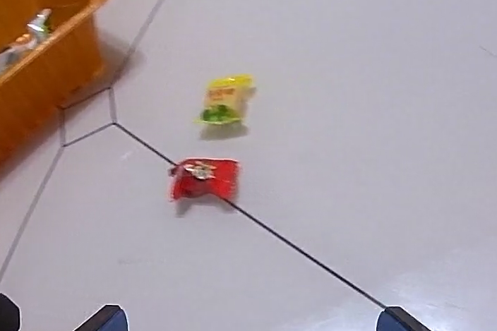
In a top-to-bottom list of what's in the photo, would the yellow packet at column 227, row 100 be placed after the red packet at column 205, row 178?
No

Compared with the red packet at column 205, row 178, does the yellow packet at column 227, row 100 have more room between it and the photo's top edge?
No

